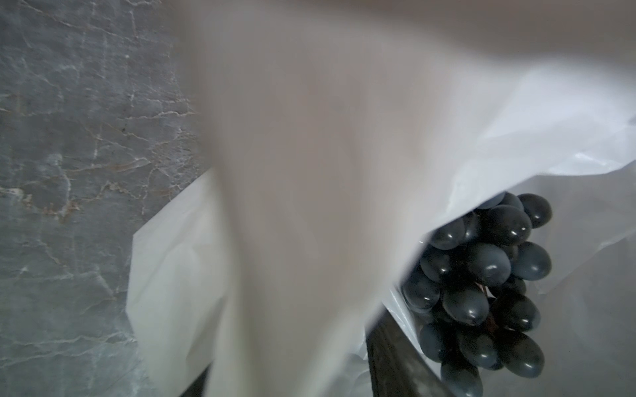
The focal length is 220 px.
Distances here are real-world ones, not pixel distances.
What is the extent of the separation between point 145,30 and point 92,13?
23mm

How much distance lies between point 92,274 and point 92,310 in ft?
0.05

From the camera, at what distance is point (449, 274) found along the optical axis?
0.12 m

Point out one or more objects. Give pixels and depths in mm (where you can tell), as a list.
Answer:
- table [69,137]: 105 mm
- bag [165,275]

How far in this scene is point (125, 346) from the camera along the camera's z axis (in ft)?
0.34

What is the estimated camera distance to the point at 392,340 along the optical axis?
2.83 inches

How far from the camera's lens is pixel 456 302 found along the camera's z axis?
0.359ft

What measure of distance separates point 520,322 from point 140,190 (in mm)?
195

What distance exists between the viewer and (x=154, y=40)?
119mm

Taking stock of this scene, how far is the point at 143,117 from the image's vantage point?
4.50 inches

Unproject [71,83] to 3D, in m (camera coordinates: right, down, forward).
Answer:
(-0.119, -0.048, 0.107)

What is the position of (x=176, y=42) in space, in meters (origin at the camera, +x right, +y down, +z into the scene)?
(-0.077, -0.075, 0.122)

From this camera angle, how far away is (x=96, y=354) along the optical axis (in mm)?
102

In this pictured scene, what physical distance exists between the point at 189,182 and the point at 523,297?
0.18 meters

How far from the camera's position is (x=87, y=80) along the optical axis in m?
0.11
